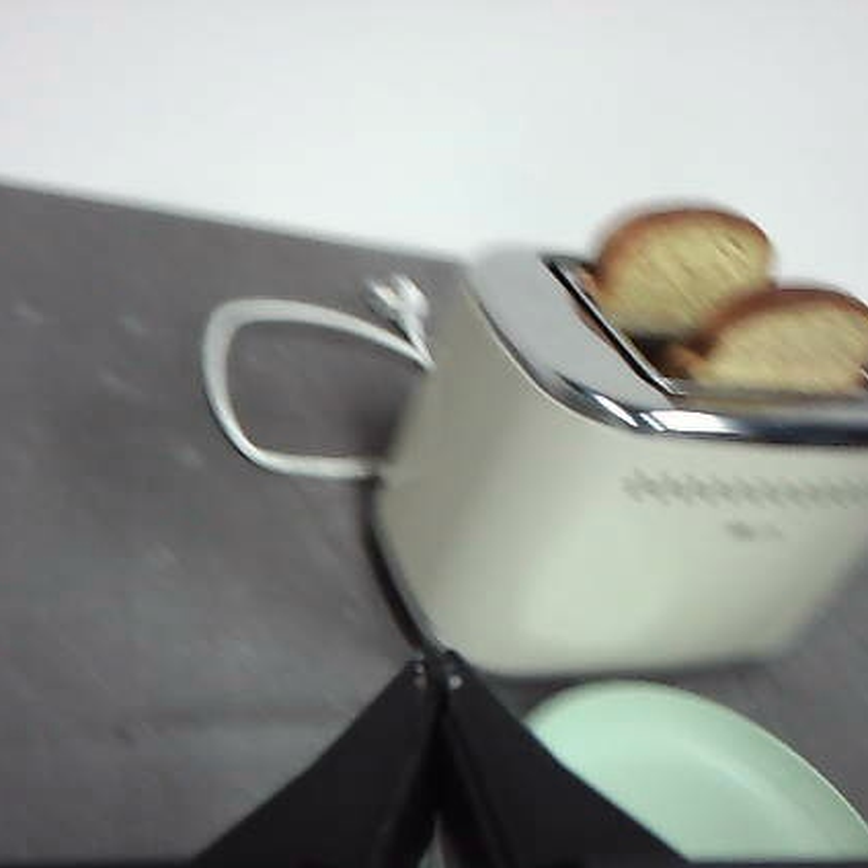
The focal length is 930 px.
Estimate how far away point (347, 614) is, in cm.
48.7
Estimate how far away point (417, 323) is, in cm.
74.4
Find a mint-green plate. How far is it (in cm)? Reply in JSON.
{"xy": [711, 780], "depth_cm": 46.4}
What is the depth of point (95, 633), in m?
0.429
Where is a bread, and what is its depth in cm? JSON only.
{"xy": [669, 265], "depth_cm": 44.7}
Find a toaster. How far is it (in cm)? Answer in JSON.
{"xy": [587, 511], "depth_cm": 38.9}
